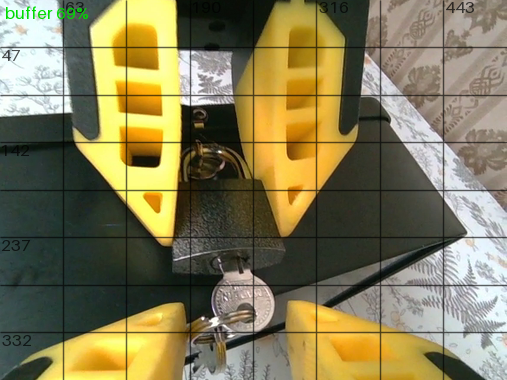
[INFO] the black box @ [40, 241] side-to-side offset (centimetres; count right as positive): -5.9
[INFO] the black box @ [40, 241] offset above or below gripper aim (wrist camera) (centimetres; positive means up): +1.4
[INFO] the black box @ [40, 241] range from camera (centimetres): 10.1
